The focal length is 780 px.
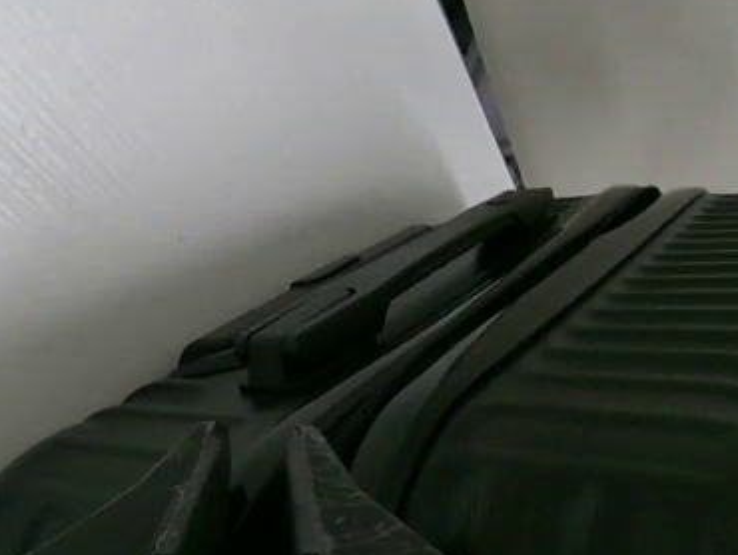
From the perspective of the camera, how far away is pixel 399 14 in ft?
1.373

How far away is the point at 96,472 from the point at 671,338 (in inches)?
5.61

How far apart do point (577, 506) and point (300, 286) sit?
210mm

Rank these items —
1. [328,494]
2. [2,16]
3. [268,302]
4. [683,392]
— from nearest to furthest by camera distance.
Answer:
[328,494], [683,392], [2,16], [268,302]

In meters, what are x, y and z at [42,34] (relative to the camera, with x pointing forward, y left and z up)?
(0.231, 0.098, 0.072)

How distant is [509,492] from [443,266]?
0.502 feet

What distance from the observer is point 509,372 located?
183 mm

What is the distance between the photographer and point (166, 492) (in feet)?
0.331

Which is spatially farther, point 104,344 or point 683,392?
point 104,344

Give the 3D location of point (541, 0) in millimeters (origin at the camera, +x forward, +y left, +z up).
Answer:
(466, -95, 154)

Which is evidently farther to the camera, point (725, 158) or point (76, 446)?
point (725, 158)

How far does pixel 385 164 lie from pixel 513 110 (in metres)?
0.161

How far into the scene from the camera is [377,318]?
0.790 ft

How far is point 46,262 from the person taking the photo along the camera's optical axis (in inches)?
9.01

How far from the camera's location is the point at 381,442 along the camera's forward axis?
0.521 ft

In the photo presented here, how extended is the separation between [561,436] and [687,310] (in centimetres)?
8.1

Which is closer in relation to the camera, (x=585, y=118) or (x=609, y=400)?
(x=609, y=400)

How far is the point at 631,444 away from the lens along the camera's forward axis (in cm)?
14.5

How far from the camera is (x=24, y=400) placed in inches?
8.67

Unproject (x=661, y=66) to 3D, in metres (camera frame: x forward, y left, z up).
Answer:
(0.476, -0.165, 0.118)

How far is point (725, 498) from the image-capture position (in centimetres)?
13.0

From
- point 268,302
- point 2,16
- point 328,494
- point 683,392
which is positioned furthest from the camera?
point 268,302

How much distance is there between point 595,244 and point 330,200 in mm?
124
